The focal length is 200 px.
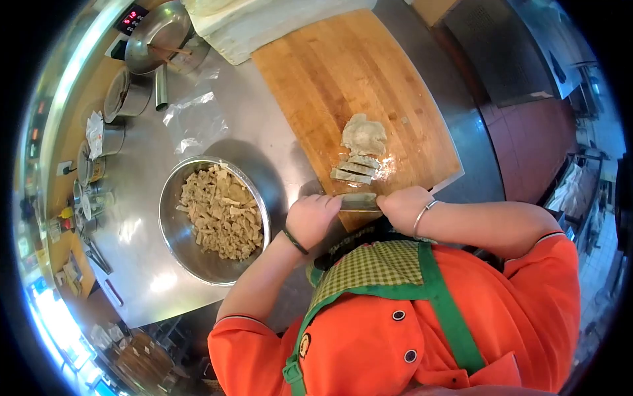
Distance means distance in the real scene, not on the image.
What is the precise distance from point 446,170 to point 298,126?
0.352 m

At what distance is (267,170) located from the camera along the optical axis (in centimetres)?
48.3

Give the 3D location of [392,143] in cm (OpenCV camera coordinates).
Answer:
(16.3, -11.8, 40.2)

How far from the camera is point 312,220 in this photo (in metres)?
0.324

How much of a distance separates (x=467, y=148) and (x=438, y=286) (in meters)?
1.589

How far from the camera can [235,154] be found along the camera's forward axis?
0.445 metres

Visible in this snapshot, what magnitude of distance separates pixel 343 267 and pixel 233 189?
0.268m

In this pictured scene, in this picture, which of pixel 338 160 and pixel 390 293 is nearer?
pixel 390 293

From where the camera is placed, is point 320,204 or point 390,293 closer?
point 390,293

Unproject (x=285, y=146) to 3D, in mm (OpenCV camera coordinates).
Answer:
(-103, -170, 660)

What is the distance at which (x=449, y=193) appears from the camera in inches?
56.52

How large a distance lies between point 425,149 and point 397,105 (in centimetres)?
11.5

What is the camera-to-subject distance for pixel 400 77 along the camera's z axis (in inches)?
14.70

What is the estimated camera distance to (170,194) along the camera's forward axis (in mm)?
392

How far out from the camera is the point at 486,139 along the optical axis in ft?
3.690

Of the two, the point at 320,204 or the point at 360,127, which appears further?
the point at 360,127

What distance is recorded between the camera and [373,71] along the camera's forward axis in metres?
0.373

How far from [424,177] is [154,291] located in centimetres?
251.6

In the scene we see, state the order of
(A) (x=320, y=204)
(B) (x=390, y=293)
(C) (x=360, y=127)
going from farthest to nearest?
(C) (x=360, y=127), (A) (x=320, y=204), (B) (x=390, y=293)

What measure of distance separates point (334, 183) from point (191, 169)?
32.2 cm

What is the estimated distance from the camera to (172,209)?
39.4cm

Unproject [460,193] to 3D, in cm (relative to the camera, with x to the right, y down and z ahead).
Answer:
(119.1, -4.7, 137.7)

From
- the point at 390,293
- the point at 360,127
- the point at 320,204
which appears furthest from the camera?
the point at 360,127
